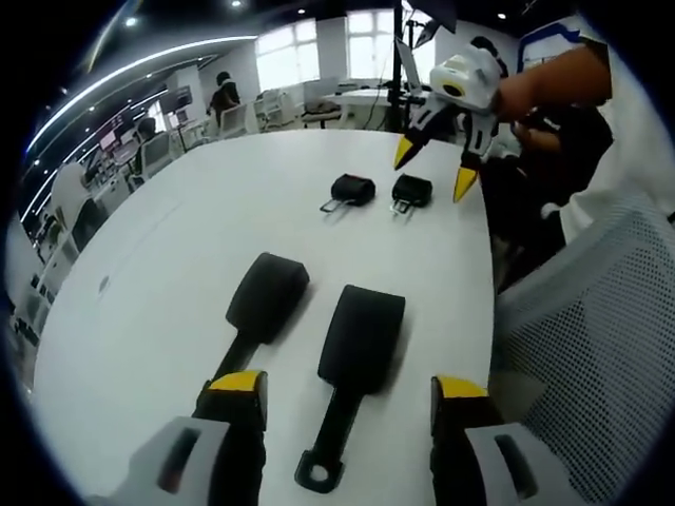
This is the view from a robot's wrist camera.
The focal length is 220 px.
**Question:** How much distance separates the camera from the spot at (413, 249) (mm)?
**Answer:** The camera is 234mm from the spot at (413, 249).

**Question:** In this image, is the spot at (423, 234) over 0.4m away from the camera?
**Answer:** No.

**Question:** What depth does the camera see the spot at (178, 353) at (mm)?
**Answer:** The camera is 160mm from the spot at (178, 353).

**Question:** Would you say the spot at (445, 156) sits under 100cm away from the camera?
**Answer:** Yes.

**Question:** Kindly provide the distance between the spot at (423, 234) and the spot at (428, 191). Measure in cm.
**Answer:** ~8.0cm

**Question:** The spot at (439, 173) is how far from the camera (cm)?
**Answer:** I'd estimate 35.7cm.

